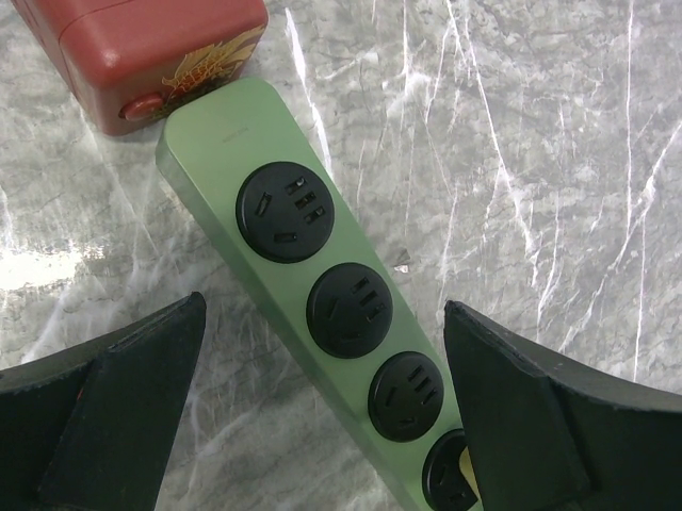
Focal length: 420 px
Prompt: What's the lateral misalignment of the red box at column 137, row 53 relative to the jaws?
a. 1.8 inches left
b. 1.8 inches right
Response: a.

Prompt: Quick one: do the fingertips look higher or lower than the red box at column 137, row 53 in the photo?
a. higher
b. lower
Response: b.

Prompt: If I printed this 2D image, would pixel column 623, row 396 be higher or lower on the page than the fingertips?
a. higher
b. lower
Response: b.

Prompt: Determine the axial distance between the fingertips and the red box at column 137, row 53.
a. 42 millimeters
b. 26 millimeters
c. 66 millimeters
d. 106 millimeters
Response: b.

